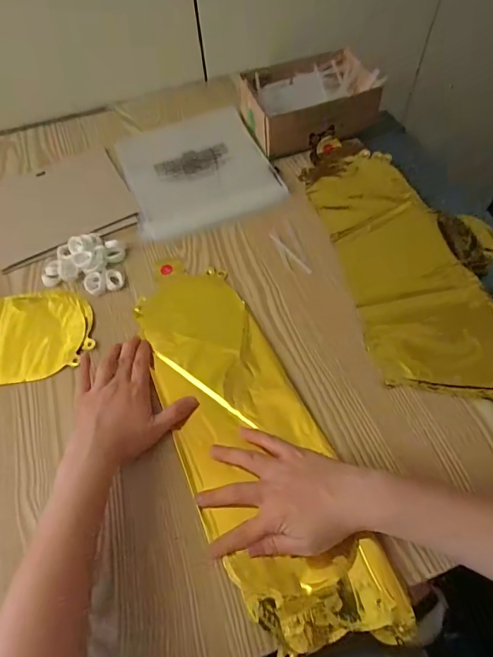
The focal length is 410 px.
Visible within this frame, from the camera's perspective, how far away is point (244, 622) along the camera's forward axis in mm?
337

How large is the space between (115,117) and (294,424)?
1.978ft

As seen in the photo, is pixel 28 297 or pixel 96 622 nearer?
pixel 96 622

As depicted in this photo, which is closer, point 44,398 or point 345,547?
point 345,547

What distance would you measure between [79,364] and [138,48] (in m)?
0.551

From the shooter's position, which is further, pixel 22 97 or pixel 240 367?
pixel 22 97

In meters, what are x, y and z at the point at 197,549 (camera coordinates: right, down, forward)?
(-0.045, 0.200, 0.368)

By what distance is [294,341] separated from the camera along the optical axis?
46.3cm

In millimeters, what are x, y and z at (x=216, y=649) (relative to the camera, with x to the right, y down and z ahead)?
(-24, 261, 330)

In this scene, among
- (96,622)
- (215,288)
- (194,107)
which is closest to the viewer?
(96,622)

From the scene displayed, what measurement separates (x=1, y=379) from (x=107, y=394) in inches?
5.66

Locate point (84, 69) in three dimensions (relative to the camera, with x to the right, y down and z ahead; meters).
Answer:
(-0.260, -0.415, 0.651)

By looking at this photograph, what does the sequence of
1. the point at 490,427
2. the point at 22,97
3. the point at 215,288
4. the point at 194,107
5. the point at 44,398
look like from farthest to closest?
the point at 194,107, the point at 22,97, the point at 215,288, the point at 44,398, the point at 490,427

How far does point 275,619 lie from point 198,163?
58.5cm

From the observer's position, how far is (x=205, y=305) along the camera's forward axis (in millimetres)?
495

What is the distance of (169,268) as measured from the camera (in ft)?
1.725

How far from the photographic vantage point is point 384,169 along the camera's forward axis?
597 mm

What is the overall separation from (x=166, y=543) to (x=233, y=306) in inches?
10.20

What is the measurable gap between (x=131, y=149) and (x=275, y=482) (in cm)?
55.7

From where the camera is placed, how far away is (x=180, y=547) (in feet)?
1.214

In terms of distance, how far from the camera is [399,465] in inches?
15.49

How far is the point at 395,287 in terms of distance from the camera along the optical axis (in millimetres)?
524

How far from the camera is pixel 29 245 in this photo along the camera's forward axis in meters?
0.571
